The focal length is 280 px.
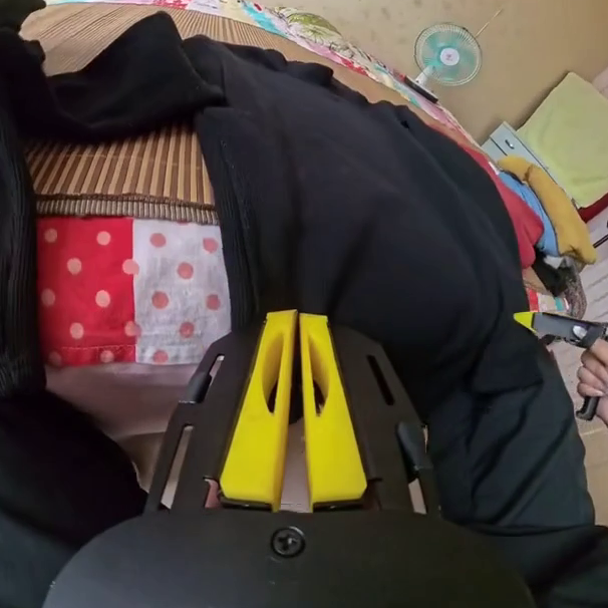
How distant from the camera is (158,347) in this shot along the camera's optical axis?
7.77 inches

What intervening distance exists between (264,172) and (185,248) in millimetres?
100

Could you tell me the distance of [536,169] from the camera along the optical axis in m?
0.720

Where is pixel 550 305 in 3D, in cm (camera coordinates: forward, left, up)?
(68.1, -76.7, 0.9)

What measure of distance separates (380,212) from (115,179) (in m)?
0.276

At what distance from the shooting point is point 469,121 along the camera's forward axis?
2147mm

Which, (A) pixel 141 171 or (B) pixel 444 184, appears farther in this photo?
(B) pixel 444 184

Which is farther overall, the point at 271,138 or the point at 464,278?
the point at 464,278

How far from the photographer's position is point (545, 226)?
2.217 ft

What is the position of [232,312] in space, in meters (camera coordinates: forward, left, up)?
(0.220, 0.057, -0.006)

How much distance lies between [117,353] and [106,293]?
0.046 meters

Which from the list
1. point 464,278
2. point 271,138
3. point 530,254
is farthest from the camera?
point 530,254

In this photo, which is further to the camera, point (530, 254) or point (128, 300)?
point (530, 254)

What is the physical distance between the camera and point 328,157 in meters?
0.331

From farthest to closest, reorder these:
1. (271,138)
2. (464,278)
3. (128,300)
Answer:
(464,278)
(271,138)
(128,300)

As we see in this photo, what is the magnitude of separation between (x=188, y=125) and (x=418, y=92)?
207.0 cm

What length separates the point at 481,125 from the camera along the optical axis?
217.9 cm

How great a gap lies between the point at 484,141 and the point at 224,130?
3.284 meters

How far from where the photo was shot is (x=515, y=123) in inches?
83.62

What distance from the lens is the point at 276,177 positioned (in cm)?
24.2

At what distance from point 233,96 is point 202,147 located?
131 millimetres

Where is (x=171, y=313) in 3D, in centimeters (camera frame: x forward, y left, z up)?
(19.7, 9.9, -0.6)

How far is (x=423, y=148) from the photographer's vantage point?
1.689ft
